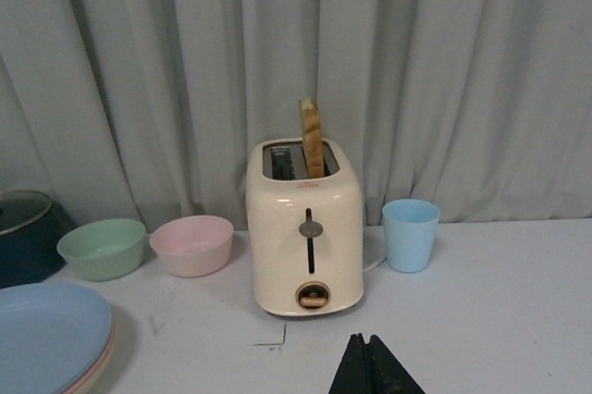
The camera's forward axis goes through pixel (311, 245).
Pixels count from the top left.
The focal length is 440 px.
Compute the position of the toaster relative to the camera in cm. Axis convention: x right, y up, z backward.
-0.7, 2.5, -44.9
